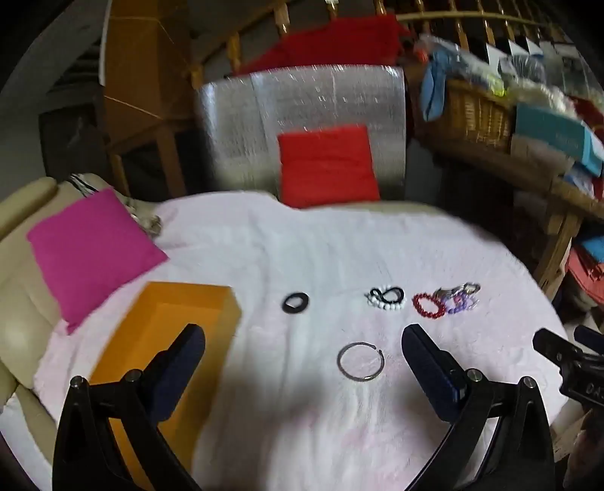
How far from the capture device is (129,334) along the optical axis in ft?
1.04

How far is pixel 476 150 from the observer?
1.619 ft

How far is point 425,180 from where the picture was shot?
3.393ft

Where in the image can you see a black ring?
(295, 302)

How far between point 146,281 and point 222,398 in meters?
0.42

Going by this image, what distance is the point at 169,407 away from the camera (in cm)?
6.3

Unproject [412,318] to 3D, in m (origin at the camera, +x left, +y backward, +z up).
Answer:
(-0.178, -0.334, -0.095)

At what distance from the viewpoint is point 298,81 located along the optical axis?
0.81 meters

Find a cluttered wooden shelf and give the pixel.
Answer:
(559, 181)

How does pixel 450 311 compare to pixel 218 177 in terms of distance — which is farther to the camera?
pixel 218 177

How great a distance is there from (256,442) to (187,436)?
3.24 inches

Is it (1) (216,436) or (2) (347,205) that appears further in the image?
(2) (347,205)

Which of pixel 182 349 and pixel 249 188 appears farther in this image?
pixel 249 188

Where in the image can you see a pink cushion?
(91, 253)

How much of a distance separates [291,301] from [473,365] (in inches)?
12.46

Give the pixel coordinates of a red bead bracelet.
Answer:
(429,305)

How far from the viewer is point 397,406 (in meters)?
0.22

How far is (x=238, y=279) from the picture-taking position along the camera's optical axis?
473mm

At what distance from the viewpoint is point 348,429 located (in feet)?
0.69

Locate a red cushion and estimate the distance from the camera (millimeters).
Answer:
(327, 166), 890 millimeters

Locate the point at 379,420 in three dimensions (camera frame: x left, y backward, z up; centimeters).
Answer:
(-9.2, -21.3, -19.0)

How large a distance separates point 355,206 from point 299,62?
717mm

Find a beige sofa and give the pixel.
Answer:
[15,302]
